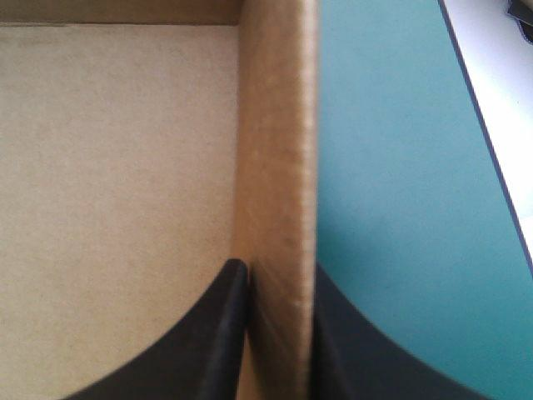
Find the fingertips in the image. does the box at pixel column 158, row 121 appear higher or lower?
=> higher
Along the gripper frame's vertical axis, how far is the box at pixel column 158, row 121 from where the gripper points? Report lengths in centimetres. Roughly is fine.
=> up 4 cm
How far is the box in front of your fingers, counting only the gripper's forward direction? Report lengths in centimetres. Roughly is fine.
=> 5 cm
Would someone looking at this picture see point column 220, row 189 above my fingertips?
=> yes
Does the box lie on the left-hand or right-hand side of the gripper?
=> left
